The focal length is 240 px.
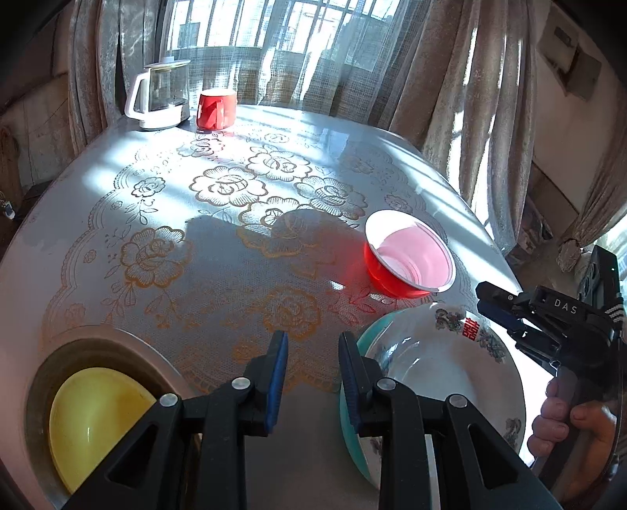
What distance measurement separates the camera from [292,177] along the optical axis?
367 millimetres

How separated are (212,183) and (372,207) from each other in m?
0.248

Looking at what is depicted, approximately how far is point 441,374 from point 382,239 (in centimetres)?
17.3

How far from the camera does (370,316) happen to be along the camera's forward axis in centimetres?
24.2

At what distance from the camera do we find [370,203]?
374mm

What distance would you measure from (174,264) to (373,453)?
24.3cm

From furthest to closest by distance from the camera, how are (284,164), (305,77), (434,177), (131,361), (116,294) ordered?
(305,77) > (434,177) > (284,164) > (116,294) > (131,361)

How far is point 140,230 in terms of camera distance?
0.234 metres

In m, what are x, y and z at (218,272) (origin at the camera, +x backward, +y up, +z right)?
(-0.229, 0.002, -0.093)

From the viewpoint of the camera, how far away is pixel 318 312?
0.230m

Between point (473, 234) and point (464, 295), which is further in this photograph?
point (473, 234)

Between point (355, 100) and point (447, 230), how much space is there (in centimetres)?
78.7

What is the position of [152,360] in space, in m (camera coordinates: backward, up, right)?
(-0.117, -0.053, -0.097)

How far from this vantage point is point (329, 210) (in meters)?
0.332

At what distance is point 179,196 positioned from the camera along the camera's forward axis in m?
0.282

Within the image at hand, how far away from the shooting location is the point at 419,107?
72.2 cm

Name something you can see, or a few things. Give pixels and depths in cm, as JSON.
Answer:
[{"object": "counter", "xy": [220, 243], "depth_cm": 25.1}]

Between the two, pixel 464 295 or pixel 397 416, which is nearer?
pixel 397 416
